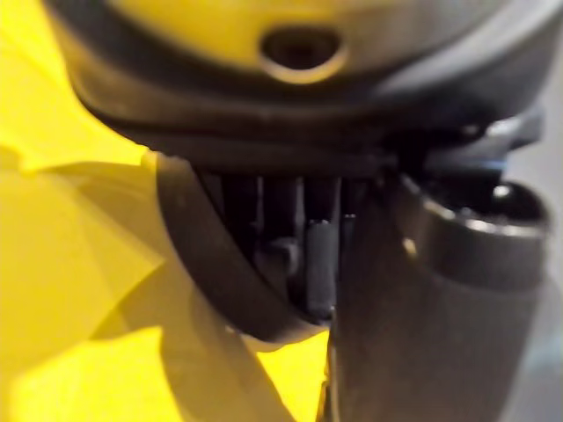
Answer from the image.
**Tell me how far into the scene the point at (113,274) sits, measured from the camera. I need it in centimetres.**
8.5cm

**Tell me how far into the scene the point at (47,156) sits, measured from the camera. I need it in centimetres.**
9.0cm

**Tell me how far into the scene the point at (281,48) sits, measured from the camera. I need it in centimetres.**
4.3cm

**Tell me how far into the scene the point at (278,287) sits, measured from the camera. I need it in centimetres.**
9.3cm

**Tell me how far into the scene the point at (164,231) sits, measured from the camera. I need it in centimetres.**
10.8cm

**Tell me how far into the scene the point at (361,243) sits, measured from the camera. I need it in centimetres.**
5.8cm

